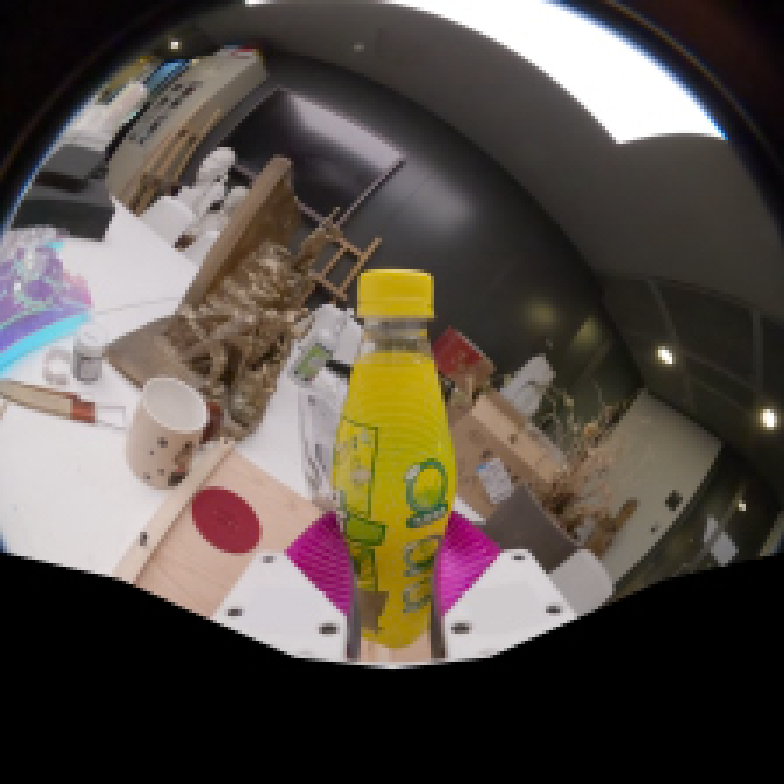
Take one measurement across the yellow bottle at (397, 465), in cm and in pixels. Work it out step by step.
Physical size ≈ 4.6 cm
Endpoints: (334, 465), (453, 465)
Size in the image = 453 − 334 = 119 px
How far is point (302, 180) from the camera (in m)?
1.89
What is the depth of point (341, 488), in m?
0.11
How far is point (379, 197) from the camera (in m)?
2.10
